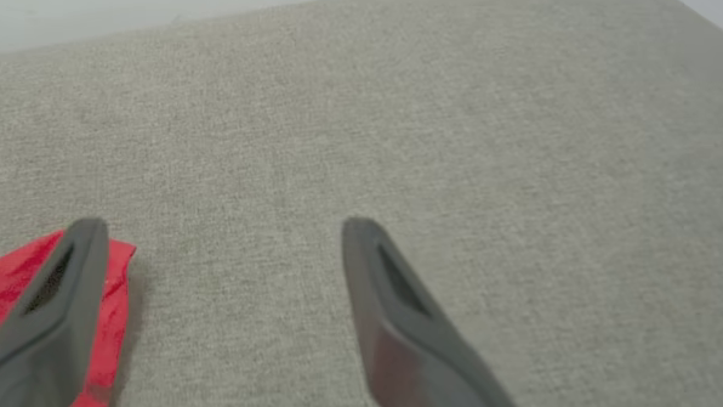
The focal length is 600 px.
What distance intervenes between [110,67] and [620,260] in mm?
270

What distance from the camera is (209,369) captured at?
190 millimetres

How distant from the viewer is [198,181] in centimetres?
25.0

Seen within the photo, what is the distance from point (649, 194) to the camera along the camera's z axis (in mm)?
262

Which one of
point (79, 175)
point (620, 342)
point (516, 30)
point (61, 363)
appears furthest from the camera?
point (516, 30)

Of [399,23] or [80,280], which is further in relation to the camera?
[399,23]

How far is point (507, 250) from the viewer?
23.6 centimetres

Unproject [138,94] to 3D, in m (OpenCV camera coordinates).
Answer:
(-0.117, -0.059, 0.298)

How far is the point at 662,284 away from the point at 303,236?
4.91 inches

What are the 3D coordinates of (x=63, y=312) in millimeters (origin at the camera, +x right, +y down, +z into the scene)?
(-41, 15, 75)

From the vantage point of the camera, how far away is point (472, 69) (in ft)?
1.039

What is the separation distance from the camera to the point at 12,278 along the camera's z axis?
0.197 meters

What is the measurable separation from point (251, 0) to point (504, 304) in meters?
0.419

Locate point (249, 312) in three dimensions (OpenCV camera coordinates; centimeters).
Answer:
(-3.9, 3.8, 20.6)

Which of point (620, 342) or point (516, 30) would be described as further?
point (516, 30)

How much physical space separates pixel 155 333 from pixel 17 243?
0.077 meters

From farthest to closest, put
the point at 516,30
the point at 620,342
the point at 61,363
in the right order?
the point at 516,30, the point at 620,342, the point at 61,363

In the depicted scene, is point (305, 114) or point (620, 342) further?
point (305, 114)

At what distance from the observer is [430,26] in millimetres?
352

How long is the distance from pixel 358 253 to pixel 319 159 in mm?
166

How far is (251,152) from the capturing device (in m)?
0.265

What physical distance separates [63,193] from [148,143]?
0.047m

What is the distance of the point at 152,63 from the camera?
324 mm
